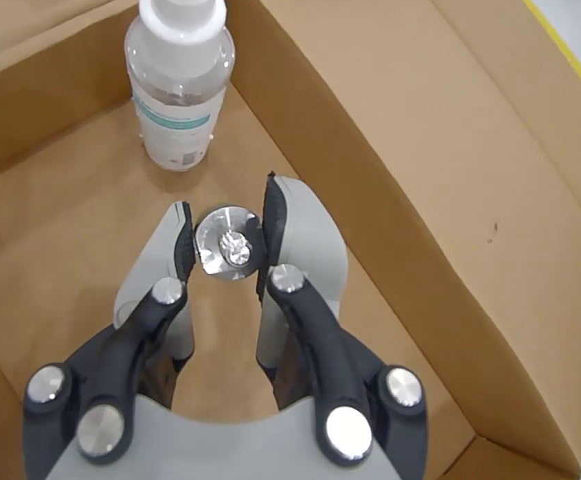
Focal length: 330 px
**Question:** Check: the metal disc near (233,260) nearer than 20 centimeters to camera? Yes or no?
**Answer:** Yes.

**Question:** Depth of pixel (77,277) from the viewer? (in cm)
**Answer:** It's about 17.2 centimeters away.

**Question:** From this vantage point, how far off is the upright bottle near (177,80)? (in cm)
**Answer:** Roughly 10.4 centimeters from the viewpoint.

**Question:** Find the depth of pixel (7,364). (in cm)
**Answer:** Estimated at 15.6 centimeters.

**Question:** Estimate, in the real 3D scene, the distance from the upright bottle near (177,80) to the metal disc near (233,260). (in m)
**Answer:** They're about 0.065 meters apart.

